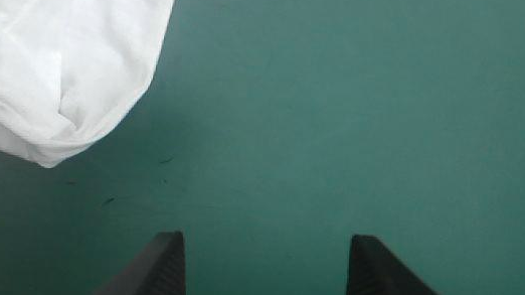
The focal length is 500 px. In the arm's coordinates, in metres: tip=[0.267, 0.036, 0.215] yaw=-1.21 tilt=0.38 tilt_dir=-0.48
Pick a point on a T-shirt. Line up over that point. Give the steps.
T-shirt: at (61, 31)
Where the gripper would land: (187, 171)
Error right in the picture ≈ -0.057 m
Error up in the picture ≈ 0.065 m
Picture right, in the arm's axes = (cos(yaw), sin(yaw)) = (cos(-1.21), sin(-1.21)) = (0.353, -0.936)
Picture up, in the arm's axes = (-sin(yaw), cos(yaw)) = (0.936, 0.353)
Move = error right × picture right + error up × picture up = -0.057 × (0.353, -0.936) + 0.065 × (0.936, 0.353) = (0.041, 0.076) m
Target = tip + move = (0.267, 0.036) + (0.041, 0.076) = (0.308, 0.112) m
Distance to move = √(0.041² + 0.076²) = 0.086 m
Lined up before moving (within 0.02 m)? 0.086 ≥ 0.02, so no
